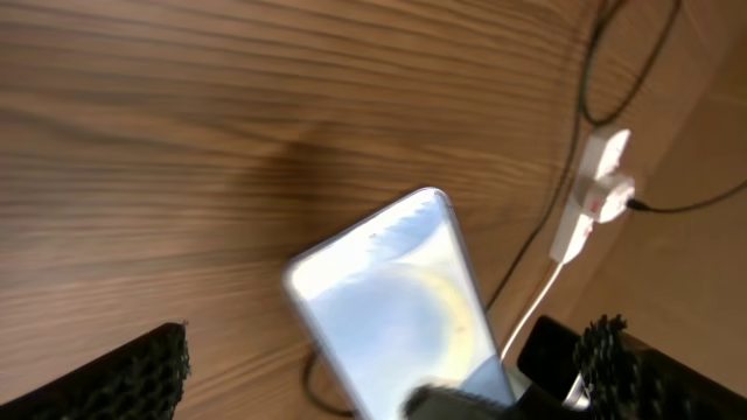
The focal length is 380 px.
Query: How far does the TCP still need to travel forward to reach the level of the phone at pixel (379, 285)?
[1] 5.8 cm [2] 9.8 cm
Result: 1
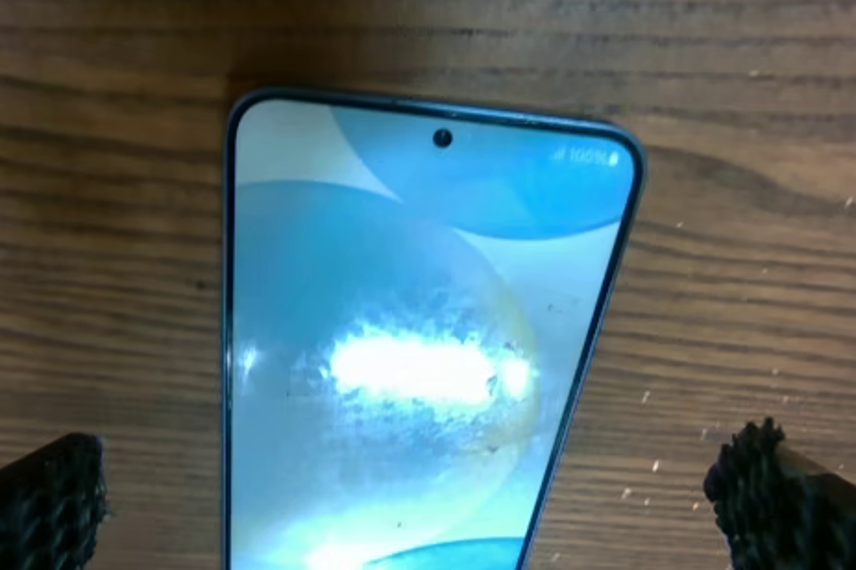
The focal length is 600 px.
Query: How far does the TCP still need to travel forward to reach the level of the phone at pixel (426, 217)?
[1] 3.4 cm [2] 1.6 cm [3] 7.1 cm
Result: 1
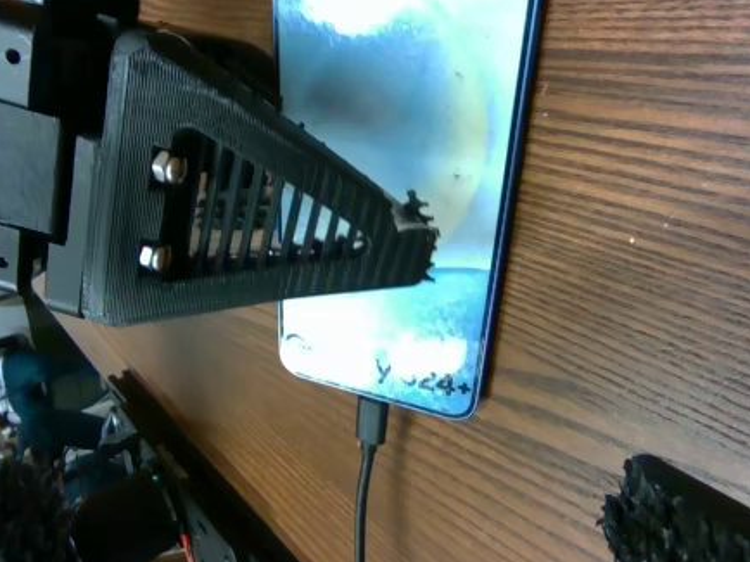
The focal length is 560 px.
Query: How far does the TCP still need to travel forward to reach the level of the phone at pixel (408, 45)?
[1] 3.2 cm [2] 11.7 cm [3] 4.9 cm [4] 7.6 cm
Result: 2
